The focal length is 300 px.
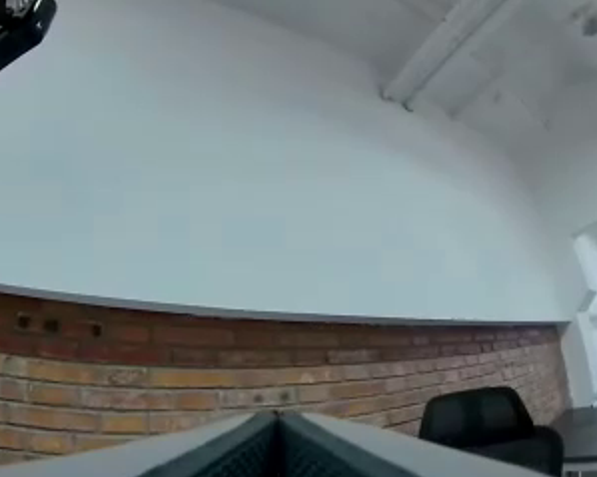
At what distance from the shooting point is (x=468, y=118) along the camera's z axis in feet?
7.251

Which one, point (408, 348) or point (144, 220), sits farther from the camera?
point (408, 348)

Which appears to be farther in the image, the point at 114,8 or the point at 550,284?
the point at 550,284

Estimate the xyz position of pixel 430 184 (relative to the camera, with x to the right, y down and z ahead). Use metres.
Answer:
(0.663, -0.275, 1.451)

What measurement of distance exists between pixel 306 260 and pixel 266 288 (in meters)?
0.164

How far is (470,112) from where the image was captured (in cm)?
215.0

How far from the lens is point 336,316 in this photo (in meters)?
0.864

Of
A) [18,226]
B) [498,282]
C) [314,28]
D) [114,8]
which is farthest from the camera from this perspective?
[314,28]

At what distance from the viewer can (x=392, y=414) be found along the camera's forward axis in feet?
3.067

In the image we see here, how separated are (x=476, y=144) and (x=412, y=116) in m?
0.786

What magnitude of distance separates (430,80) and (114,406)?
2052 mm

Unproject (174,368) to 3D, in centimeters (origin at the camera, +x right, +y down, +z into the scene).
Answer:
(-32.0, 33.5, 70.4)

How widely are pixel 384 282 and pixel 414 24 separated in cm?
164.3

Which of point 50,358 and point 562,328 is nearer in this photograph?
point 50,358

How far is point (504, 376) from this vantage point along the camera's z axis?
1327mm

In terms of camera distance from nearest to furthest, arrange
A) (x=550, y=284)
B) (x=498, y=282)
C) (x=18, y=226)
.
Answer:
(x=18, y=226) < (x=498, y=282) < (x=550, y=284)

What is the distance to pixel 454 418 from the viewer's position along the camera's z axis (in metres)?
0.793

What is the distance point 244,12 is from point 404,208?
132.8 centimetres

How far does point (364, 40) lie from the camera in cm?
168.4

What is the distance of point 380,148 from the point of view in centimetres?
136.5

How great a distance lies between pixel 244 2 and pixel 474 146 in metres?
1.836

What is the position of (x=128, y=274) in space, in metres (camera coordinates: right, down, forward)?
(-0.389, 0.080, 0.631)

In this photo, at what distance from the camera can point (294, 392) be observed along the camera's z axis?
0.822m
